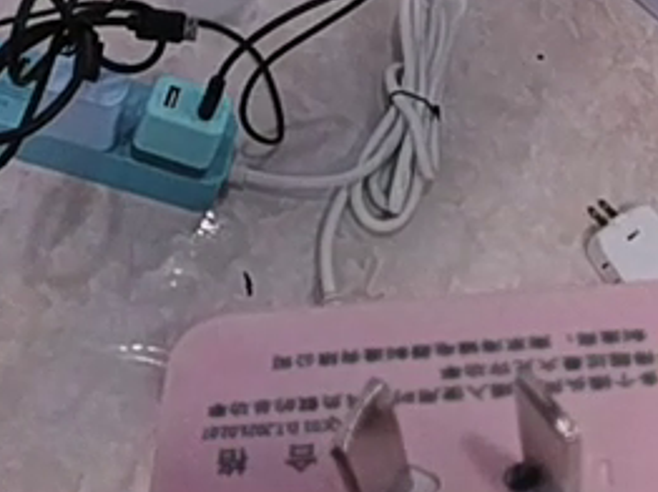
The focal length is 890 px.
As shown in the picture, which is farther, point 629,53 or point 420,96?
point 629,53

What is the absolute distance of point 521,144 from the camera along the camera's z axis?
584mm

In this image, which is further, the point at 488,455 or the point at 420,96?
the point at 420,96

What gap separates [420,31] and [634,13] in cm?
24.6

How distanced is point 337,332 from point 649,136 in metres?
0.608

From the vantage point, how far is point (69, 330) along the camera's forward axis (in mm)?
432

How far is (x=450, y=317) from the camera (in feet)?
0.271

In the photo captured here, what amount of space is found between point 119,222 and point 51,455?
0.128 m

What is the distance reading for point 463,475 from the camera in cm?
7.2

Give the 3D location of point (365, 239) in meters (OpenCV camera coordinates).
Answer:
(0.021, -0.004, 0.512)

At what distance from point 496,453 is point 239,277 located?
0.406 m

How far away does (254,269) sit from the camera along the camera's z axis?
18.86 inches

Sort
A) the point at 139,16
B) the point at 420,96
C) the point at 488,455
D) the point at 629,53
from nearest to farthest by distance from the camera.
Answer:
the point at 488,455 < the point at 139,16 < the point at 420,96 < the point at 629,53

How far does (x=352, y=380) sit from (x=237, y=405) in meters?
0.011

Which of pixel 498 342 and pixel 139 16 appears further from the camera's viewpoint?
pixel 139 16

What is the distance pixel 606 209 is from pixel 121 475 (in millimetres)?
365

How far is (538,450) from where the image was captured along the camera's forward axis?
70 mm

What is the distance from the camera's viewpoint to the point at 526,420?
0.235 feet

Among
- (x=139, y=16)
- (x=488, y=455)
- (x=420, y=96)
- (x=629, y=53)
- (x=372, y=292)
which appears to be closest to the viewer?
(x=488, y=455)

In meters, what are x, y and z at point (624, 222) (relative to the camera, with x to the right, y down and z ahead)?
(0.196, -0.018, 0.570)

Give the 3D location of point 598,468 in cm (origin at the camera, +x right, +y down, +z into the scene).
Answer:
(2.2, 1.9, 7.0)

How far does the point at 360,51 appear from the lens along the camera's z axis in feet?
1.865

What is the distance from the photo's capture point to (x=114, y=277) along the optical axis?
0.450 metres
